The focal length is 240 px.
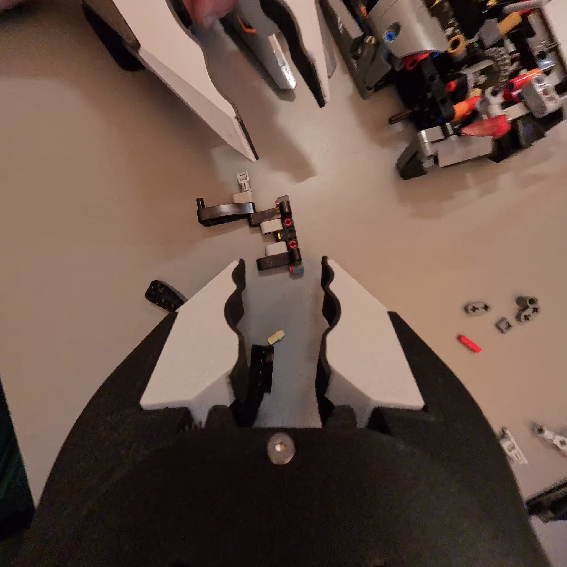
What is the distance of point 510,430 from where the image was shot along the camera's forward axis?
0.533 ft

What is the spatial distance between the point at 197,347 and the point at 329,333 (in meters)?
0.044

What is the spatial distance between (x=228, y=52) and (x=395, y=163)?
15.2cm

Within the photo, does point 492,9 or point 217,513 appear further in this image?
point 492,9

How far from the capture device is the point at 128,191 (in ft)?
0.585

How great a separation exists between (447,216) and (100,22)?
0.746ft

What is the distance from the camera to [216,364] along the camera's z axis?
7.1cm

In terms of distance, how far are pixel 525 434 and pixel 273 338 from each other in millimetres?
183

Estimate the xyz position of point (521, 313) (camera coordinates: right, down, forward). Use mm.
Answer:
(163, 21, 163)

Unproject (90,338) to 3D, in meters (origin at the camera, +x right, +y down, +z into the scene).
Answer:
(-0.141, 0.040, 0.174)

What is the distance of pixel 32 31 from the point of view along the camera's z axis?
18.5 cm

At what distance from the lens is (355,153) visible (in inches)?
6.90

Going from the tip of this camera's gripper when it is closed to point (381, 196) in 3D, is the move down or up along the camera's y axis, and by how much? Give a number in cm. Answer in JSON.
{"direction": "up", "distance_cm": 4.9}

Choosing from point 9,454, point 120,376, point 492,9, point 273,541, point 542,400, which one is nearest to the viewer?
point 273,541

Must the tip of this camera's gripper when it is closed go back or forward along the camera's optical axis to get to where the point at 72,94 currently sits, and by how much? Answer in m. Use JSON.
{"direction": "forward", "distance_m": 0.030}

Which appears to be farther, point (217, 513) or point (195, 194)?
point (195, 194)

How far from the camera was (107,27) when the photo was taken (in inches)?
4.56

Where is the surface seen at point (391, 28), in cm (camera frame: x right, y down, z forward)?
(6.2, -14.6, 13.6)

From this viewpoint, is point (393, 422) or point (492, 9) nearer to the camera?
point (393, 422)

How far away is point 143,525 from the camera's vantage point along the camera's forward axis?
4.0cm

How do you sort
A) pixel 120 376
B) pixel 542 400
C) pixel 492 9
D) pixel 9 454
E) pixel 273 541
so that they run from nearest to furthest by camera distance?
pixel 273 541
pixel 120 376
pixel 492 9
pixel 542 400
pixel 9 454

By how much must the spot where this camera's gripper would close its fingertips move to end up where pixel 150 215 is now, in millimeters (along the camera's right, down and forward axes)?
(-100, -36, 25)

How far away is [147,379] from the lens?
2.63 inches

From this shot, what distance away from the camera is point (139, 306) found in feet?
0.572

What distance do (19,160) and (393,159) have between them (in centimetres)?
28.1

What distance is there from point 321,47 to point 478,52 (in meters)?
0.113

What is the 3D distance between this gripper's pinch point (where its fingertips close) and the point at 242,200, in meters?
0.056
